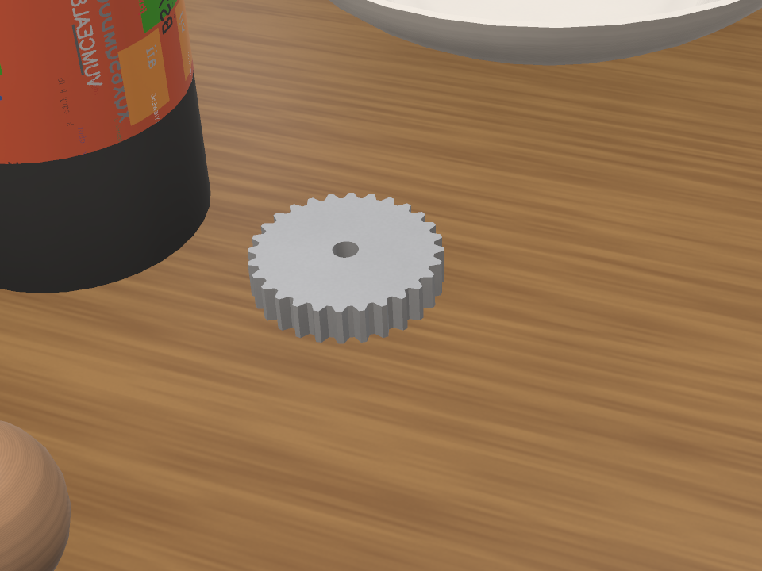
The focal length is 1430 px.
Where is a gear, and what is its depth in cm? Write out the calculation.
Location: (346, 267)
Edges: (249, 275), (443, 260)
Span in pixels = √((443 - 249)² + (275 - 260)²) = 195 px
Actual span ≈ 4.8 cm
Distance from the camera = focal length · actual span / span in pixels = 1430 · 4.8 / 195 = 35.2 cm
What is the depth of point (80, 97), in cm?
33.5
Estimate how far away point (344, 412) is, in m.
0.328
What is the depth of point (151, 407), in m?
0.332
